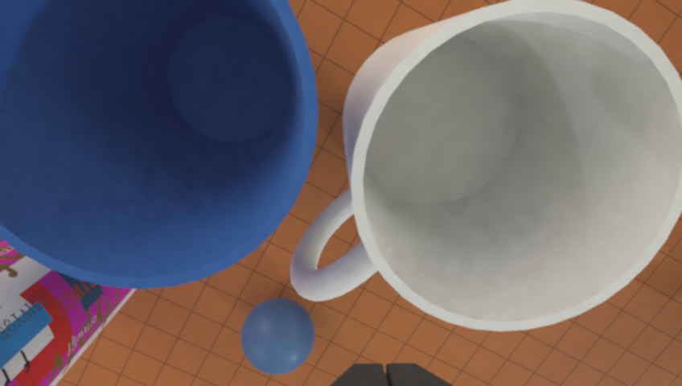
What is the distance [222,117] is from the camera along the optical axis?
20.9 cm

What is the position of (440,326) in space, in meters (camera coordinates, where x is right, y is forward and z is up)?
(0.054, 0.247, -0.073)

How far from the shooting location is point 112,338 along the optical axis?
0.246 meters

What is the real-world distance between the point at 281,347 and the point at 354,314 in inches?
1.97

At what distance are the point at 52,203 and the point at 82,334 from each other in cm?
6.2

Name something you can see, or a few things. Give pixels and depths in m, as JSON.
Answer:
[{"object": "can", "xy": [47, 318], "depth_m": 0.142}, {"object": "mug", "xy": [506, 166], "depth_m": 0.214}, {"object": "ball", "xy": [277, 336], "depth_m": 0.209}, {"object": "cup", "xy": [150, 133], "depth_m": 0.179}]

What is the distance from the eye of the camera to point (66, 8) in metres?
0.126

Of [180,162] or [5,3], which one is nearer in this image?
[5,3]

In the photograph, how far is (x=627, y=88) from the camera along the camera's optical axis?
0.123 metres

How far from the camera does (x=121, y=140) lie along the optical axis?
0.161 m

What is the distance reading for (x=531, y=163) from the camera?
0.633 ft

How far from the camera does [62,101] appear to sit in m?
0.138

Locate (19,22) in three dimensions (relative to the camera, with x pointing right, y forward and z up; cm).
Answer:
(-8.1, 11.5, 4.3)

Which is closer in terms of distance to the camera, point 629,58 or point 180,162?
point 629,58

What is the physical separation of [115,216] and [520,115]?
0.173m

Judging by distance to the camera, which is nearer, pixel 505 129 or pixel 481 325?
pixel 481 325

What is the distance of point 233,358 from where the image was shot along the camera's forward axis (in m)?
0.251

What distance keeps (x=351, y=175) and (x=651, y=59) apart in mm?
75
